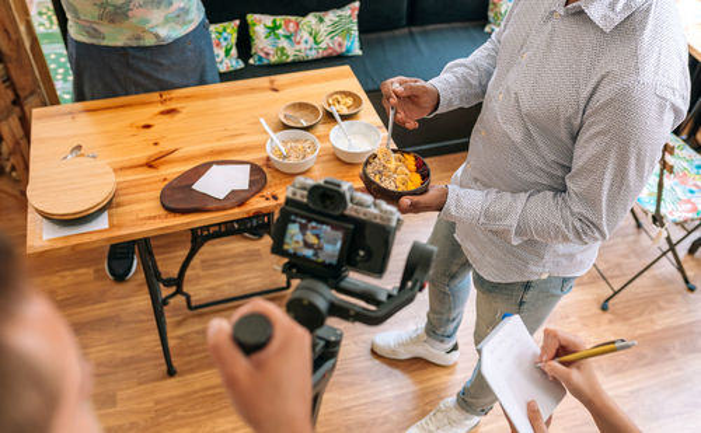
Find which of the bowl of granola located at (x=394, y=174) and the yellow pencil located at (x=595, y=351) lies farther from the camera. Answer in a sentence. Answer: I think the bowl of granola.
Pixel (x=691, y=366) vs pixel (x=675, y=107): how much deeper into the scene is the first? No need to be exact. Tell me briefly. Answer: 0.9 metres more distance.
please estimate depth for the white sneaker located at (x=412, y=346)
No need to be exact. Answer in a sentence. Answer: The camera is 1.9 metres from the white sneaker located at (x=412, y=346).
Does the camera see pixel (x=23, y=2) from a shorter distance than pixel (x=555, y=59)? Answer: Nope.
How far are the yellow pencil located at (x=595, y=351) and the white sneaker located at (x=412, y=346) from each other? No need to be exact. Tell me briefly. Answer: approx 0.8 metres
